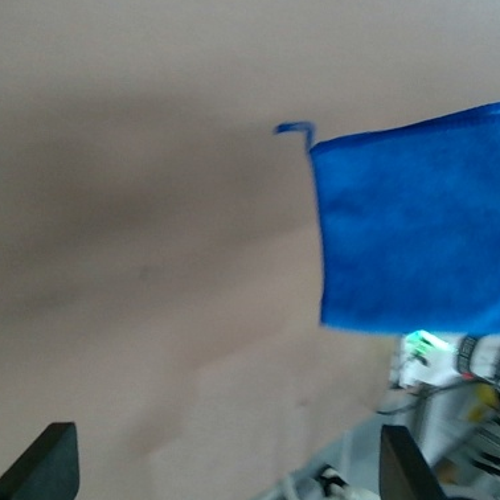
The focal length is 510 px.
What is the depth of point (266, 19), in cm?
61.6
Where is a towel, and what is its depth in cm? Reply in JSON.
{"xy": [449, 222], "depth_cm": 41.2}
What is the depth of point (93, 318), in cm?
59.7
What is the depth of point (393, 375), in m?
1.14
